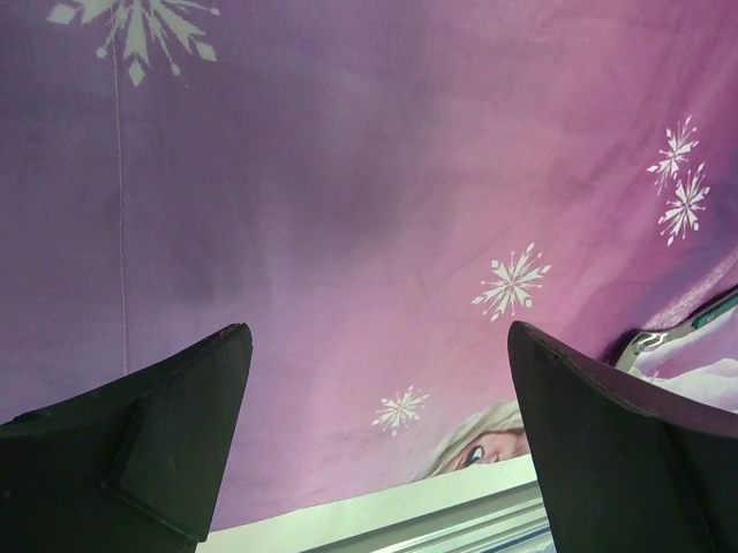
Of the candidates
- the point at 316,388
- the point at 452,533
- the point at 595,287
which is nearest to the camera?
the point at 316,388

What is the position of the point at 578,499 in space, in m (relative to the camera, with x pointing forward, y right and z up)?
(0.097, 0.044, -0.048)

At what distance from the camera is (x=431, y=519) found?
13.69 inches

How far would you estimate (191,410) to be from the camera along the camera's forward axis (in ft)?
0.341

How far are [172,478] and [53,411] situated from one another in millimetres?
28

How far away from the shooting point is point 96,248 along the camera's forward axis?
0.140 metres

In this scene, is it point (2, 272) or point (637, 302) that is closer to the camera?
point (2, 272)

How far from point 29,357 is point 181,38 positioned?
0.383ft

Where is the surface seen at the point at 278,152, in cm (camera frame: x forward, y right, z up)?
(14.5, -3.1, 4.0)

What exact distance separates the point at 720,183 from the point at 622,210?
79 mm

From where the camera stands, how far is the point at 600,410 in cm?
8.7

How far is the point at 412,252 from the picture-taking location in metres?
0.189

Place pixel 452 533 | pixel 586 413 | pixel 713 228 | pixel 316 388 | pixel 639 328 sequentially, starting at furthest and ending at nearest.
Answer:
pixel 452 533, pixel 639 328, pixel 713 228, pixel 316 388, pixel 586 413

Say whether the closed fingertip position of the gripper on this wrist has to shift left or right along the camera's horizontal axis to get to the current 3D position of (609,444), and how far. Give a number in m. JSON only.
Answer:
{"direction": "right", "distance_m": 0.043}

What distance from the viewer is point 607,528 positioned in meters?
0.085

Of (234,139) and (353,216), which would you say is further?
(353,216)

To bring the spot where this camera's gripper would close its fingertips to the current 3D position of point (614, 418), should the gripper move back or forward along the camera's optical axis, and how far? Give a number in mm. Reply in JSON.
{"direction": "back", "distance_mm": 68}

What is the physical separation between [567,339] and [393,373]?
11.8cm

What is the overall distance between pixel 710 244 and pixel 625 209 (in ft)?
0.343

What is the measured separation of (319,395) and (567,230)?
0.467 feet

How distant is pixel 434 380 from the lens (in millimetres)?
247

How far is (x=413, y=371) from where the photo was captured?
23.5cm

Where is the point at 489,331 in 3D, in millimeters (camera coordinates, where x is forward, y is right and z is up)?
(236, 60, -28)

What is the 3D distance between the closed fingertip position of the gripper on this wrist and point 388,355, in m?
0.074

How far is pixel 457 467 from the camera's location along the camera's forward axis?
29.8 cm

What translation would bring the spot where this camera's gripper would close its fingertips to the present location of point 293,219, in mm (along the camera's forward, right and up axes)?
(11, -30, 40)
